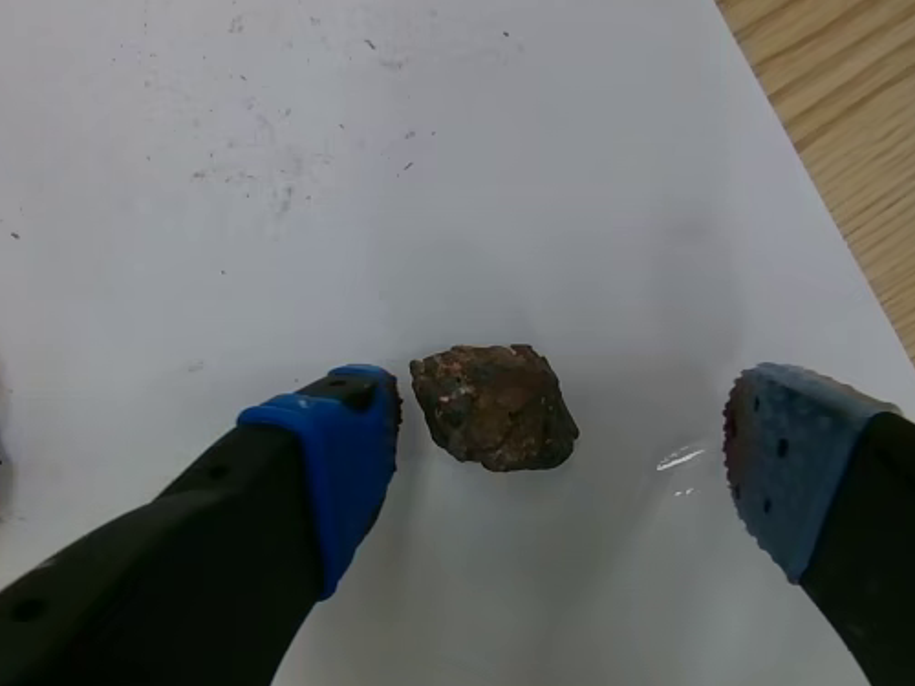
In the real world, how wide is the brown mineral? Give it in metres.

Approximately 0.022 m.

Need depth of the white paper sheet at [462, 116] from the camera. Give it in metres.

Somewhere near 0.106 m.

